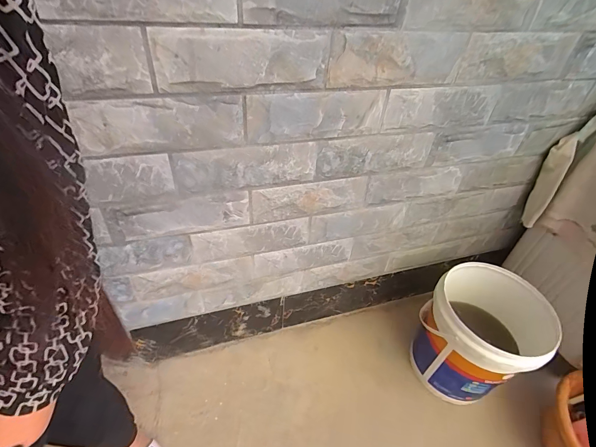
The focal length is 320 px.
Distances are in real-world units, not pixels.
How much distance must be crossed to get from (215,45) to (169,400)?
0.998m

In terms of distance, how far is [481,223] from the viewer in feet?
4.131

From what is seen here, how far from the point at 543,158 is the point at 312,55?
970 millimetres

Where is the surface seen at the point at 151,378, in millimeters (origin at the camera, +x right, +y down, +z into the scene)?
(-469, 498, 1040)

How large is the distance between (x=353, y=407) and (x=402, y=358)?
297mm

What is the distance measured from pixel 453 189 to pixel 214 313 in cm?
86.0

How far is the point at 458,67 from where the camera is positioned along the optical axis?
2.506ft

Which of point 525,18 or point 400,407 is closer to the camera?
point 525,18

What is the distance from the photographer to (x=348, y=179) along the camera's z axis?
84.4 centimetres

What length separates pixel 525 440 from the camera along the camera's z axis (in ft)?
3.594

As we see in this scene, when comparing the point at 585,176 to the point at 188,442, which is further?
the point at 585,176

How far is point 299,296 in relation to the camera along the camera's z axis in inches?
43.98

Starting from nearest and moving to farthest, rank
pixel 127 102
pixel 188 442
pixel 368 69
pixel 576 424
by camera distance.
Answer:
pixel 127 102
pixel 368 69
pixel 188 442
pixel 576 424

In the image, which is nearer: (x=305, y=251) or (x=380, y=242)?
(x=305, y=251)

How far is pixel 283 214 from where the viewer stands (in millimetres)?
839

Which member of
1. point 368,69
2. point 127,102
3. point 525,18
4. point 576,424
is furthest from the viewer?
point 576,424

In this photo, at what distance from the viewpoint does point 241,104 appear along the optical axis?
633mm

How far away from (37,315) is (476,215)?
128.5cm

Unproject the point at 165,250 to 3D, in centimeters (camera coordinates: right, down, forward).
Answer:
(-32.8, 6.6, 79.9)

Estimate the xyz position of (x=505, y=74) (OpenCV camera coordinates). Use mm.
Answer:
(532, -384, 832)

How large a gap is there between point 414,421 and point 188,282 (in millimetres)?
869

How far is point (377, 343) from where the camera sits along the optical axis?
1.264m

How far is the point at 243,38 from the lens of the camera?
0.557 m
